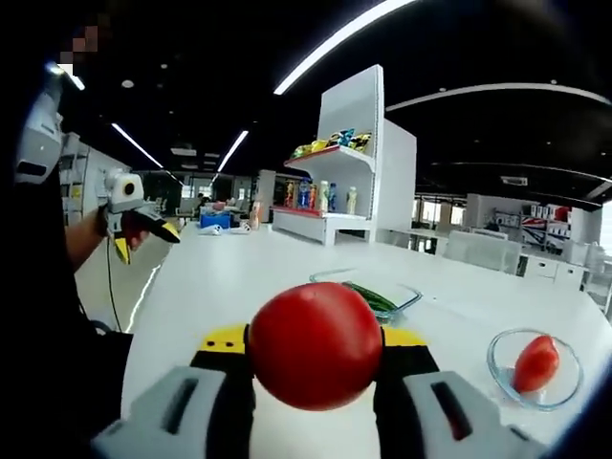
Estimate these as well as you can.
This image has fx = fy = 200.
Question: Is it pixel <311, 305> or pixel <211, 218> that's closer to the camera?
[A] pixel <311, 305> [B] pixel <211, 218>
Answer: A

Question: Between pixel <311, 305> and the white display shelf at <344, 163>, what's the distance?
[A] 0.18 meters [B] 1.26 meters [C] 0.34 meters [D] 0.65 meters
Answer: B

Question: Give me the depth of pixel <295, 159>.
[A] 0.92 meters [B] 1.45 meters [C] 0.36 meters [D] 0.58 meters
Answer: B

